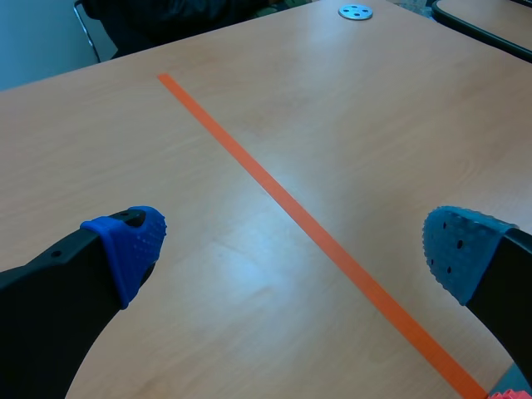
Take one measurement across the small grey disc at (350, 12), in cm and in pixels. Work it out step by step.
Real size ≈ 7.2 cm
Endpoints: (338, 12), (371, 12)
Size in the image = 371 − 338 = 33 px
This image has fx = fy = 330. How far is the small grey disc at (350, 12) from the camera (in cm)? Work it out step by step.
Distance from the camera = focal length × real size / size in the image = 330 × 7.2 / 33 = 72.0 cm
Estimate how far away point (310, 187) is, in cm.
39.2
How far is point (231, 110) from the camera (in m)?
0.477
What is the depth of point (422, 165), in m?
0.421
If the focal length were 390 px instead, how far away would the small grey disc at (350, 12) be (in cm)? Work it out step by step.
Distance from the camera = focal length × real size / size in the image = 390 × 7.2 / 33 = 85.1 cm
